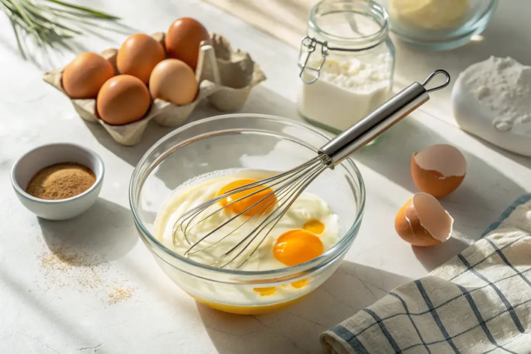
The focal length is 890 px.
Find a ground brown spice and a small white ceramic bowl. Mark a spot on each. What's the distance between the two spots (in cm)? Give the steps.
Ground brown spice: at (61, 181), depth ≈ 72.8 cm
Small white ceramic bowl: at (49, 159), depth ≈ 74.3 cm
Offset across the image ≈ 2.2 cm
Depth offset = 74.3 − 72.8 = 1.5 cm
Straight-line distance = √(offset across the image² + depth offset²) = √(2.2² + 1.5²) = 2.7 cm
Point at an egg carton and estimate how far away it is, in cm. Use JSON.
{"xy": [212, 80], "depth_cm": 82.0}
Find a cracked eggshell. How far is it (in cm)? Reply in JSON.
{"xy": [423, 221], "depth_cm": 70.1}
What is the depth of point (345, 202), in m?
0.707
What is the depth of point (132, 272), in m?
0.703
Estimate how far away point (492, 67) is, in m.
0.820
